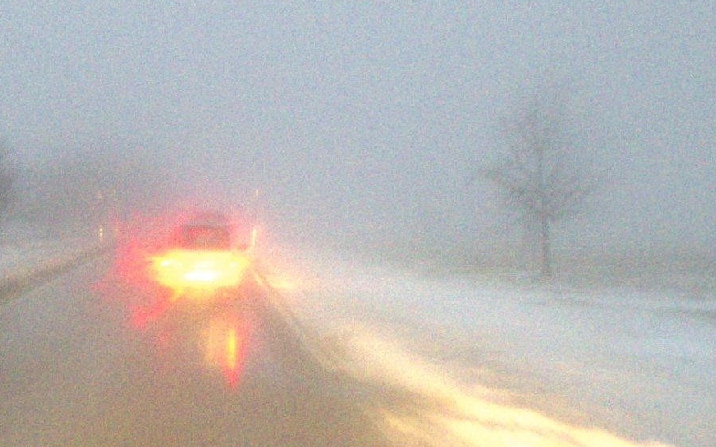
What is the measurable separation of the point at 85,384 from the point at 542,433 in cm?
463

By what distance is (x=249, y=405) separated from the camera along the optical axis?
1053 centimetres

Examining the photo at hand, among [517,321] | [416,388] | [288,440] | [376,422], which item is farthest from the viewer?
[517,321]

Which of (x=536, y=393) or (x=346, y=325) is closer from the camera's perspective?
(x=536, y=393)

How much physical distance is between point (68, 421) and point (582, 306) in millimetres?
19081

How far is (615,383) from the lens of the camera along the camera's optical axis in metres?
13.5

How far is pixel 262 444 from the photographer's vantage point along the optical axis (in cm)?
876

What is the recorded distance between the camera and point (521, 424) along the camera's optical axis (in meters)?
9.03

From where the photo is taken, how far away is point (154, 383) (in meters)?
11.9

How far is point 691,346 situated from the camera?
2028 centimetres

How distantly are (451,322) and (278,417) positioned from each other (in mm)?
11106

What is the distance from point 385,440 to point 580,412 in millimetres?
1433

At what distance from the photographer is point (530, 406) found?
388 inches

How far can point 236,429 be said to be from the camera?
30.9ft

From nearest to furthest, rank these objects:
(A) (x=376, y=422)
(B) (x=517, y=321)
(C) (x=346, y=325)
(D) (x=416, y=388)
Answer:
(A) (x=376, y=422) < (D) (x=416, y=388) < (C) (x=346, y=325) < (B) (x=517, y=321)

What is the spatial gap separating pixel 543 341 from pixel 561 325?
11.6 ft

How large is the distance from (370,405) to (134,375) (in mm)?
2783

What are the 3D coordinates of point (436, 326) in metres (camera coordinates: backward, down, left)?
(-19.78, 1.49, -1.17)

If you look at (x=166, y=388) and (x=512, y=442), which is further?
(x=166, y=388)

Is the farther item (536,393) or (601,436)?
(536,393)

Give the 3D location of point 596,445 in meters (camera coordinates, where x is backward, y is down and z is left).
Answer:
(-8.89, 1.42, -1.59)

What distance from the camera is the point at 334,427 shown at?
9732 millimetres

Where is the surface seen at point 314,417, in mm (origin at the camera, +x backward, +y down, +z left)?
(-9954, 1424, 336)
